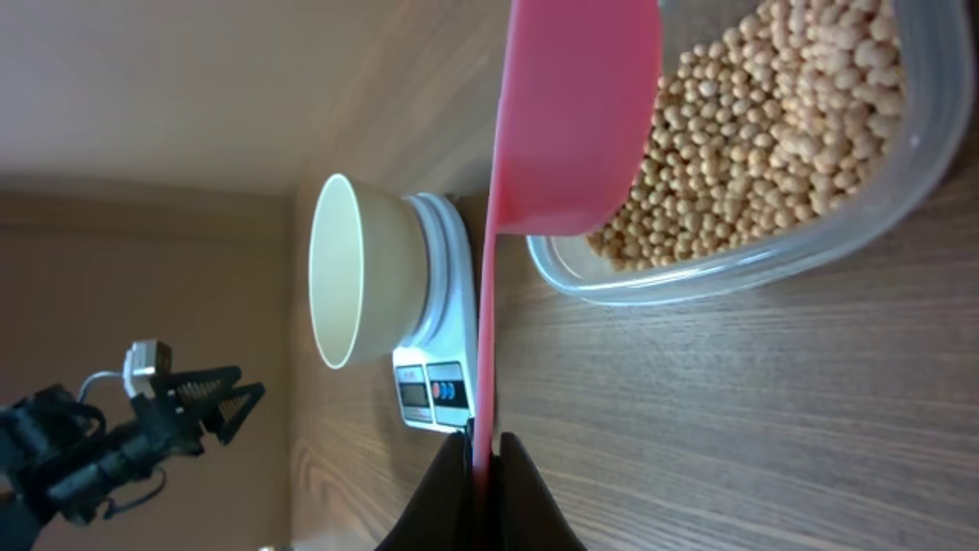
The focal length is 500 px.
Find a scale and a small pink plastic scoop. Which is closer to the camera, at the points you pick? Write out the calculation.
Scale: at (433, 357), depth ≈ 44.2 cm
Small pink plastic scoop: at (583, 43), depth ≈ 10.7 cm
Comparison: 10.7 < 44.2
Answer: small pink plastic scoop
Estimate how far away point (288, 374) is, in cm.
109.9
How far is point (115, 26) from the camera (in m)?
0.584
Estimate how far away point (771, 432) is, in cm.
21.2
